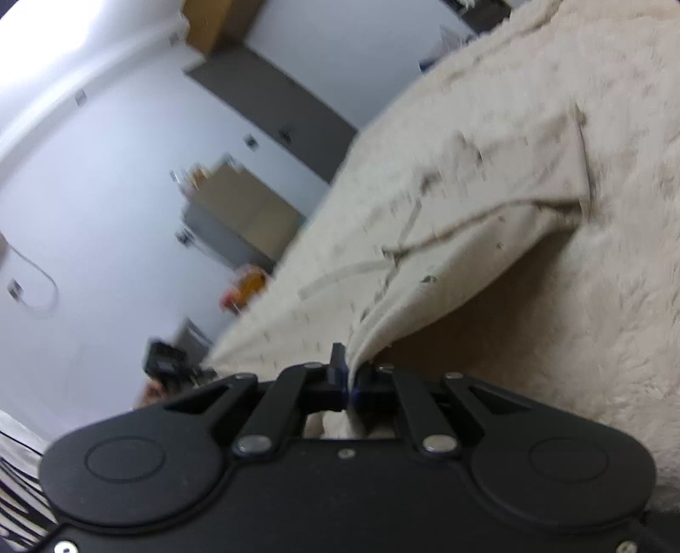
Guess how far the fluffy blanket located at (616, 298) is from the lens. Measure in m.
0.201m
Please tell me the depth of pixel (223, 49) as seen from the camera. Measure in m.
2.223m
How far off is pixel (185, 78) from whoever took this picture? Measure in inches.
79.5in
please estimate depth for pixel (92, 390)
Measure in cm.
148.9cm
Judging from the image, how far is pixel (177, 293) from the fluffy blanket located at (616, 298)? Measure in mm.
2212mm
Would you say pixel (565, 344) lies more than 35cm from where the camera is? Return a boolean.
false
